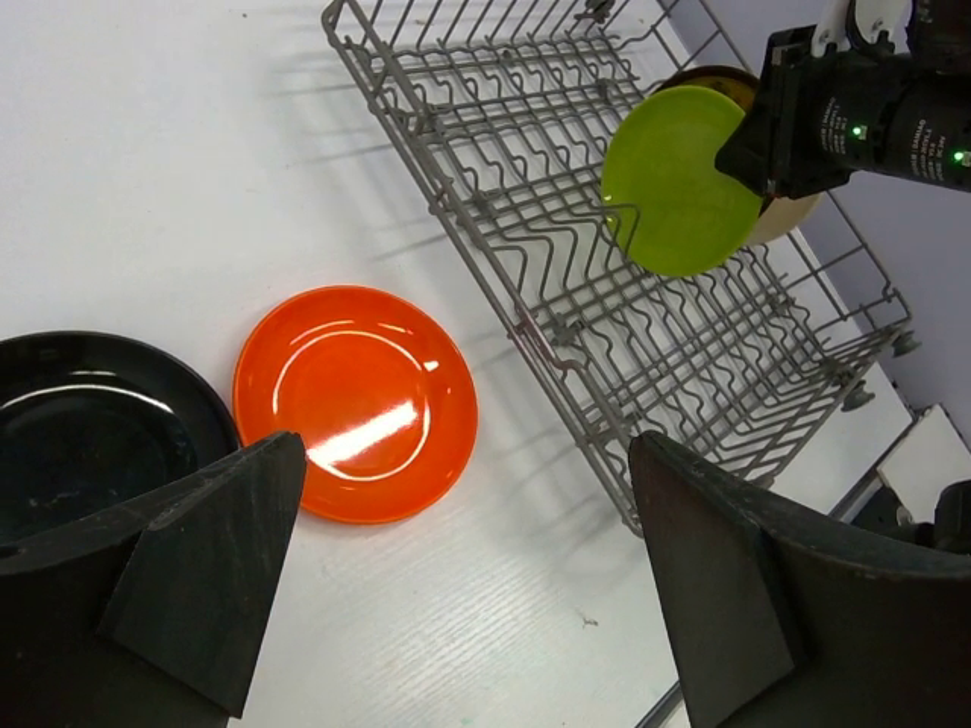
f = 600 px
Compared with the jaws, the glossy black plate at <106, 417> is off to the left.
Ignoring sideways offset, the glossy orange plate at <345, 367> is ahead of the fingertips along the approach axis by 15.5 centimeters.
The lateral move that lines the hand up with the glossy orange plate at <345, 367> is 8.4 centimeters to the left.
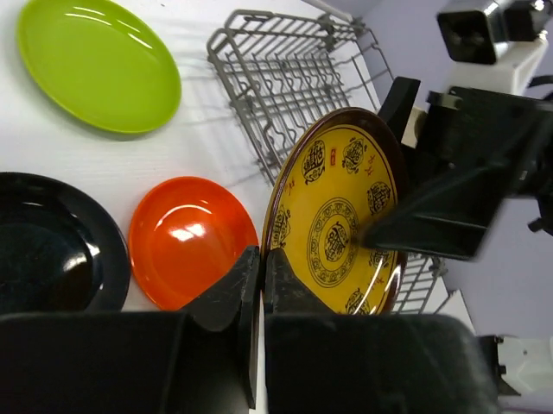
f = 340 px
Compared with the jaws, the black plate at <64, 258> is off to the left.
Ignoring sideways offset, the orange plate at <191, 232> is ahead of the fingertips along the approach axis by 12.5 centimeters.
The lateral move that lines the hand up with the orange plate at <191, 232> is 8.6 centimeters to the left.
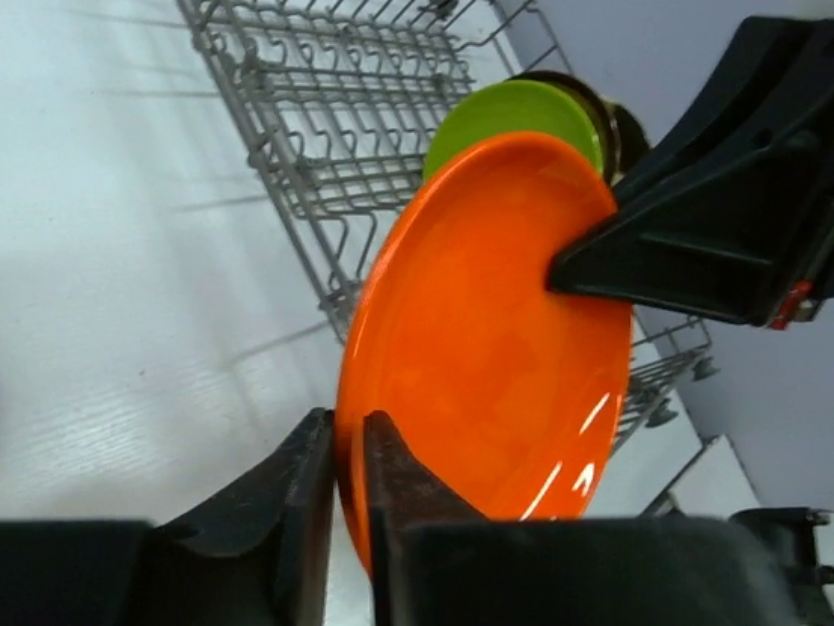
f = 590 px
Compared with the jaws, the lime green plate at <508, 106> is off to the right.
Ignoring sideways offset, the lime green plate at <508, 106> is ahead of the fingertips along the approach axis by 36.5 centimeters.
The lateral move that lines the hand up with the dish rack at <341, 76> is 2.1 centimeters to the left.
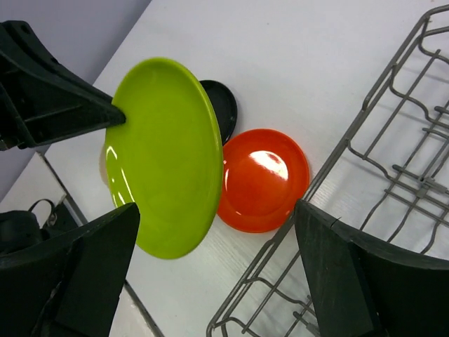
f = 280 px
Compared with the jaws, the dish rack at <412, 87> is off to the right.
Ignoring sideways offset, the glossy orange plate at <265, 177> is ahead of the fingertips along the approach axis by 16.8 centimeters.
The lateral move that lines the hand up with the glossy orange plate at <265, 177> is 6.3 centimeters to the right.
